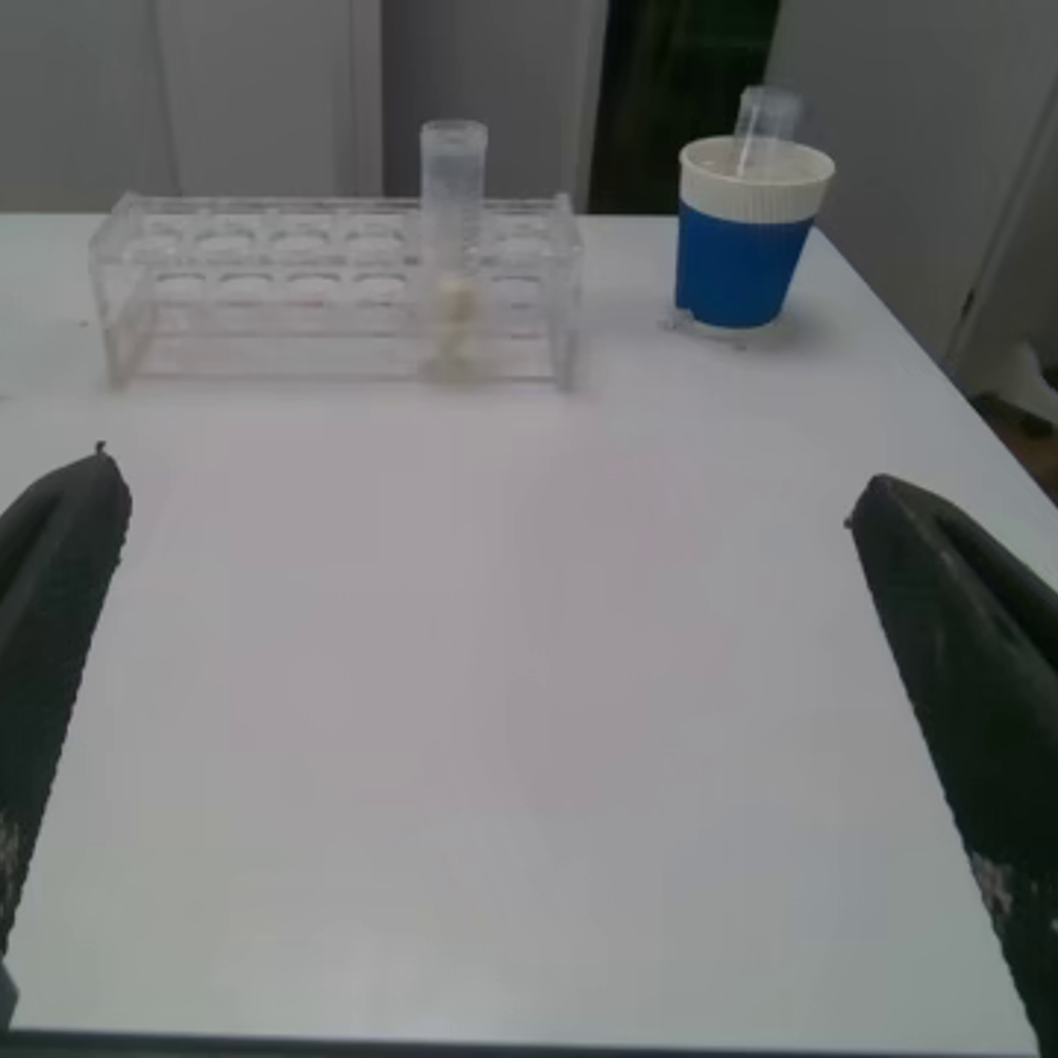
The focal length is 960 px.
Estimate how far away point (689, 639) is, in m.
0.345
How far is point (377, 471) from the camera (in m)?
0.427
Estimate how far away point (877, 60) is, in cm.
138.8
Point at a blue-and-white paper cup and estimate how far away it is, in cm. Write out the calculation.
Pixel: (747, 216)
Edges: (681, 231), (807, 234)
Size in pixels = √((807 - 681)² + (234 - 231)²) = 126 px
Physical size ≈ 6.3 cm
Depth = focal length · physical size / size in pixels = 960 · 6.3 / 126 = 48.0 cm
